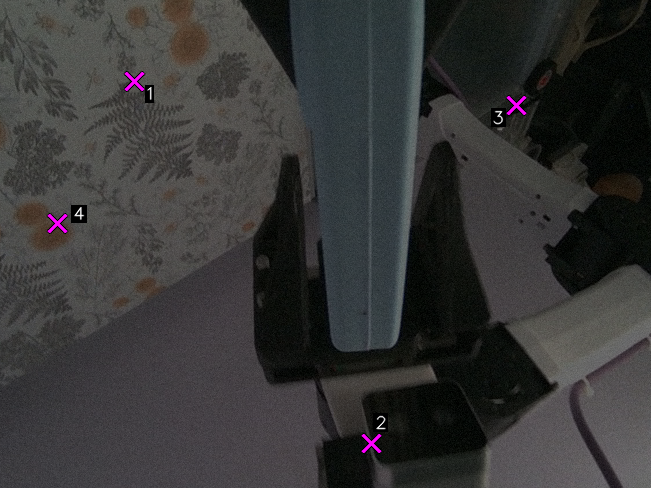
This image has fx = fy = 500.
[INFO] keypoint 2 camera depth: 0.176 meters.
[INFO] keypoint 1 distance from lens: 0.477 meters.
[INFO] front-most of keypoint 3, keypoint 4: Keypoint 4.
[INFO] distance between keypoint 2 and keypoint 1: 0.423 meters.
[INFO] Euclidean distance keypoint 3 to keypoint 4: 0.901 meters.
